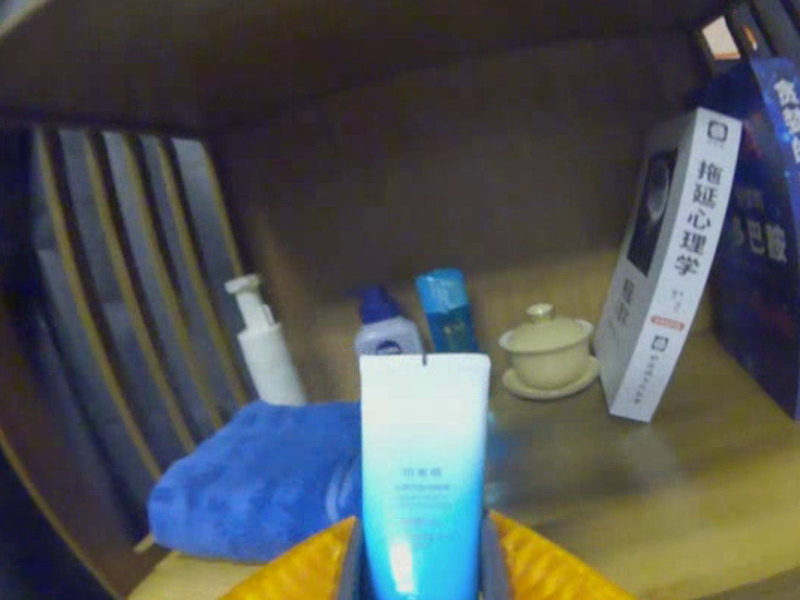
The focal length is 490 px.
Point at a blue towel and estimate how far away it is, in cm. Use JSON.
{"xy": [256, 480], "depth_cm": 26.3}
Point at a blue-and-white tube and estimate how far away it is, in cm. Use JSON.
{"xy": [426, 437], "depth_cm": 12.5}
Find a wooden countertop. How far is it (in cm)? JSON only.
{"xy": [742, 480], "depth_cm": 22.9}
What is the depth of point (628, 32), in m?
0.370
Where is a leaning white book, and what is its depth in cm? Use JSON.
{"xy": [670, 254], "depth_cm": 28.9}
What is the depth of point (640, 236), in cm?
37.9
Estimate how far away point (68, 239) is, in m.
0.259
